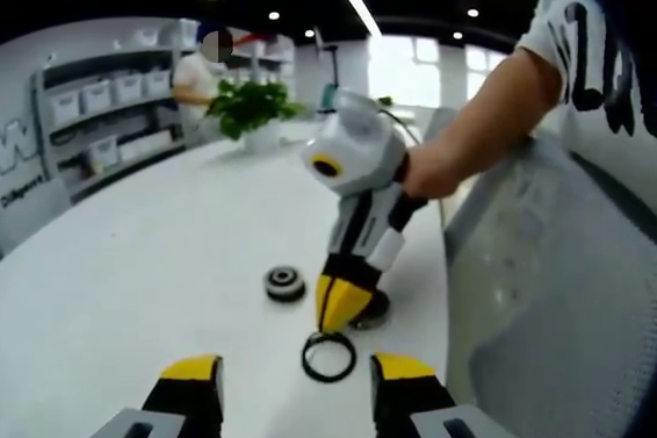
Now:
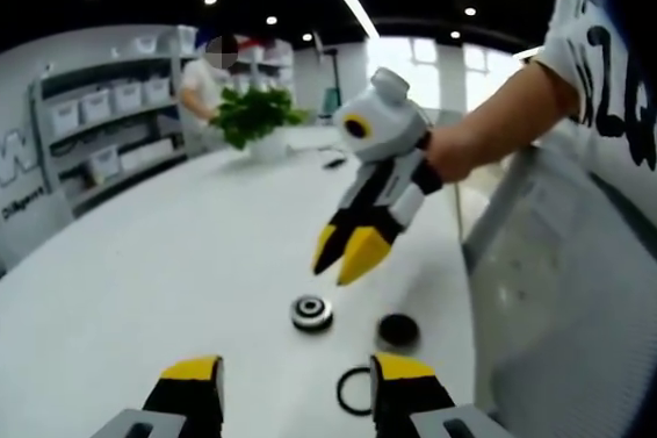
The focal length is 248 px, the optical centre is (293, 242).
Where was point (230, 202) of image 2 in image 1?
[222, 189]
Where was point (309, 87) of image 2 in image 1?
[310, 82]
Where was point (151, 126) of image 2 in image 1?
[150, 117]
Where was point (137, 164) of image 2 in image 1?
[136, 154]
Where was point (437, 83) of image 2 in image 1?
[438, 83]
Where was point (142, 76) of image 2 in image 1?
[143, 67]
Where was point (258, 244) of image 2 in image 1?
[244, 225]
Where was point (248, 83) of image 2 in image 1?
[248, 77]
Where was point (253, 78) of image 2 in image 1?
[253, 72]
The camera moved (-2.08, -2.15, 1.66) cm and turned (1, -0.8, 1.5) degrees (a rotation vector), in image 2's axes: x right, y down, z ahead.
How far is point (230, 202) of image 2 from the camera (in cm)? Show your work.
In image 1: (222, 189)
Lens distortion: small
With the camera's turn undone = (222, 189) rotated by (-1, 0.8, -1.5) degrees = (225, 196)
Parallax in y = 196 - 202 = -6 px, too small to triangulate
Depth by eye ≈ 56.5 cm
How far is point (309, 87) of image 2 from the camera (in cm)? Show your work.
In image 1: (310, 82)
Lens distortion: too large to triangulate
Depth by eye ≈ 418.6 cm
